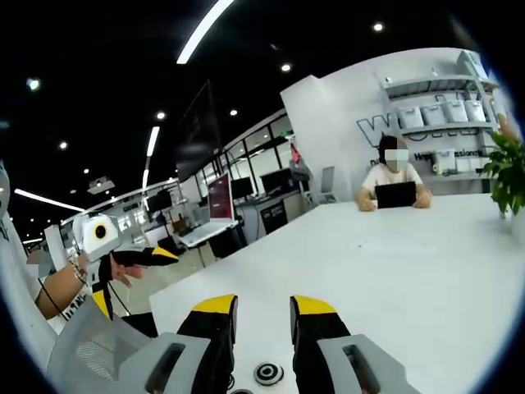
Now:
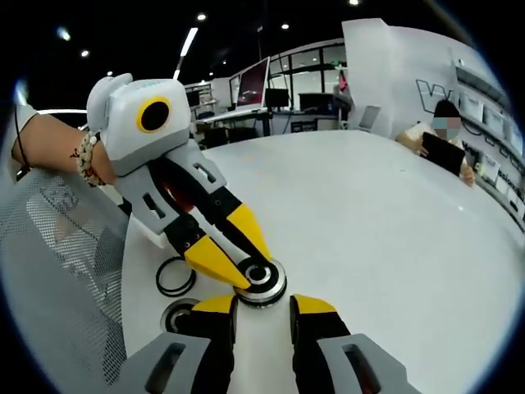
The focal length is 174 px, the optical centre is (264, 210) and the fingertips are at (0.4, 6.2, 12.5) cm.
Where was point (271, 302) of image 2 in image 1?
[275, 382]
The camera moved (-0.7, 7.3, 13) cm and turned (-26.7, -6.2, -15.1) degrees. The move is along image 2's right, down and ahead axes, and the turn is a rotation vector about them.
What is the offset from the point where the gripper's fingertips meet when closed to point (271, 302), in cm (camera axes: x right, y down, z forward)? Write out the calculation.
Same point in image 1: (275, 382)
Lens distortion: too large to triangulate
Depth ≈ 11.7 cm
Right of the camera ≈ 0.5 cm
Down from the camera ≈ 6.9 cm
From the fingertips = (right, down, depth) − fingertips = (0.5, 6.9, 11.7) − (0.4, 6.2, 12.5) = (0.1, 0.7, -0.8) cm
If I closed now, would that point be between the fingertips? yes
